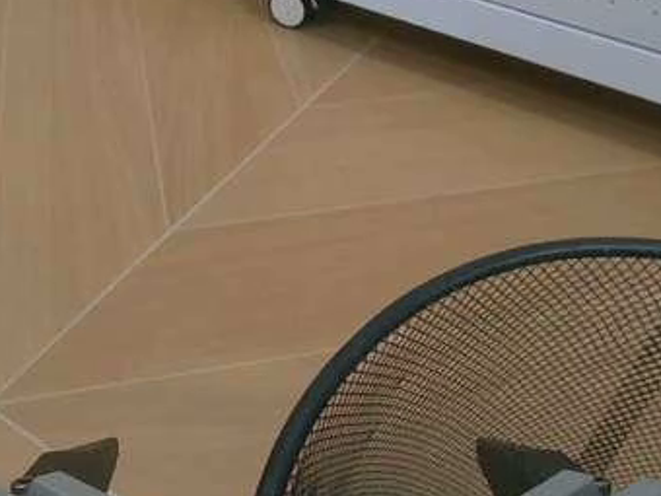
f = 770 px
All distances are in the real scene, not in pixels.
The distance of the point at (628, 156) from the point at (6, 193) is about 0.550 m.
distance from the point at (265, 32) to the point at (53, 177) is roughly 0.297 m
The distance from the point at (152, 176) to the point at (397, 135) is 0.226 m.
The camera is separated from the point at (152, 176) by 0.658 m.
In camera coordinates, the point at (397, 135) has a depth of 0.713 m.
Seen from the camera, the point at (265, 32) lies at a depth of 0.822 m.
